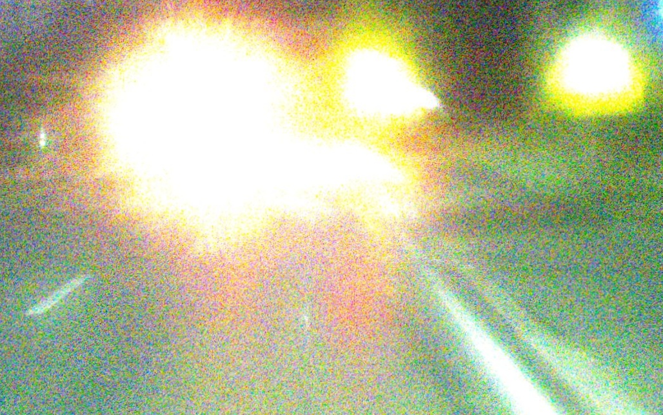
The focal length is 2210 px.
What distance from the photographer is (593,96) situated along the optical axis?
118ft

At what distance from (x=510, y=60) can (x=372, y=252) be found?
35.8 feet

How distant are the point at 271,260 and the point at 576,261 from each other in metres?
11.3

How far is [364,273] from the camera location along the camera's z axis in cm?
2605

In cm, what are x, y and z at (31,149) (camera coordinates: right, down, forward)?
(-696, -134, 5118)

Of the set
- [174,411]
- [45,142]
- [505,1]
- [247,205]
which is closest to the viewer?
[174,411]

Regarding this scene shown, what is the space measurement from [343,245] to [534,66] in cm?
1096

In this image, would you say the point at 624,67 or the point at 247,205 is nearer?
the point at 247,205

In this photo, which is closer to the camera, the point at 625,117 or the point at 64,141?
the point at 625,117

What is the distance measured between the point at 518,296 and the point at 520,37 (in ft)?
13.8

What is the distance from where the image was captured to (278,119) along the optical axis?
2621cm

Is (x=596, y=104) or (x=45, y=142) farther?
(x=45, y=142)

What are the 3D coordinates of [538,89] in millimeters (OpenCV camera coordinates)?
(3384, -1915, 36165)

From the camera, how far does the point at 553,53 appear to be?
36.2 m

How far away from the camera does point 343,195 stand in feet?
85.5

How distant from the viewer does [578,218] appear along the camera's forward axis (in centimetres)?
3619

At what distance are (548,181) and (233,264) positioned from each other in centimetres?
1115

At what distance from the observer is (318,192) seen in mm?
26042

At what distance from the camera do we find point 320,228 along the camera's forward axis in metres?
26.1

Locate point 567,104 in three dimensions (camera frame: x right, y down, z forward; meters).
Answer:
(3.86, -1.68, 36.18)

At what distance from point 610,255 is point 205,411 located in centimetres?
2459

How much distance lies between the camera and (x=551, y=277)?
36.2 meters

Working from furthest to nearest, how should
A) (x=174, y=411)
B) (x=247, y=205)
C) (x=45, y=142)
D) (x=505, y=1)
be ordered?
(x=45, y=142) > (x=505, y=1) > (x=247, y=205) > (x=174, y=411)
